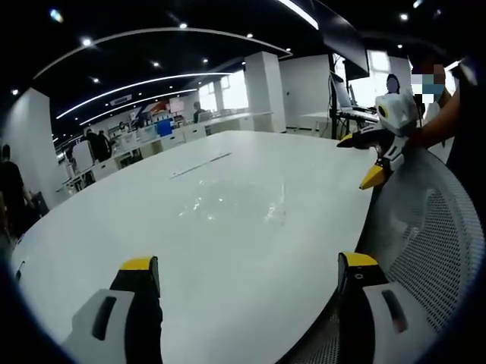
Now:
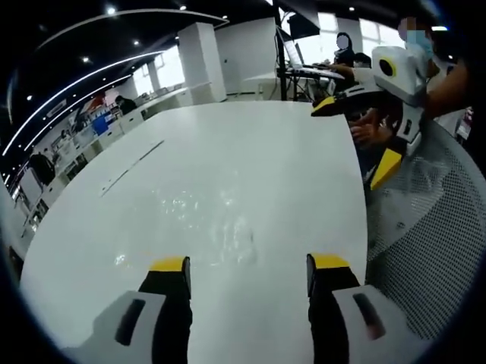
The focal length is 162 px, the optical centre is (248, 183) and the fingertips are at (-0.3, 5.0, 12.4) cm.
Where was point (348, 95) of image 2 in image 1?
[361, 132]
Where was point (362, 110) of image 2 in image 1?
[370, 143]
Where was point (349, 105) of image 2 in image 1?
[362, 140]
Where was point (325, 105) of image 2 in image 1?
[346, 139]
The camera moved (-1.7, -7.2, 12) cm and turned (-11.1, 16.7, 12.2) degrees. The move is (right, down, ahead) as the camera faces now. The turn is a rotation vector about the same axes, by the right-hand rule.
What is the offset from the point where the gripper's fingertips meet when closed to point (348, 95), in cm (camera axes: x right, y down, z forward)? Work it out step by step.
Same point in image 1: (361, 132)
Lens distortion: too large to triangulate
Estimated depth: about 18.0 cm
Right of the camera: about 14.9 cm
Down from the camera: about -13.2 cm
Offset = (right, down, depth) - fingertips = (14.9, -13.2, 18.0) - (-0.3, 5.0, 12.4) = (15.2, -18.2, 5.6) cm
Between the fingers? no
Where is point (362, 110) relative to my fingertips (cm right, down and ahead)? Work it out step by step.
Same point in image 1: (370, 143)
Lens distortion: too large to triangulate
Estimated depth: about 18.4 cm
Right of the camera: about 17.7 cm
Down from the camera: about -11.3 cm
Offset = (right, down, depth) - fingertips = (17.7, -11.3, 18.4) - (-0.3, 5.0, 12.4) = (18.0, -16.3, 6.0) cm
Between the fingers? no
